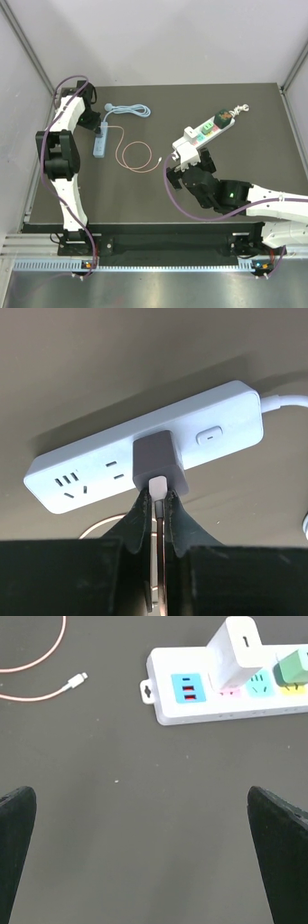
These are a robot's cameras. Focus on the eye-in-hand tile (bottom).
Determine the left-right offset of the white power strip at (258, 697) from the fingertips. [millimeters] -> 123 millimeters right
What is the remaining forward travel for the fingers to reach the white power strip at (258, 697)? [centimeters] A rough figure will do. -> 21 centimeters
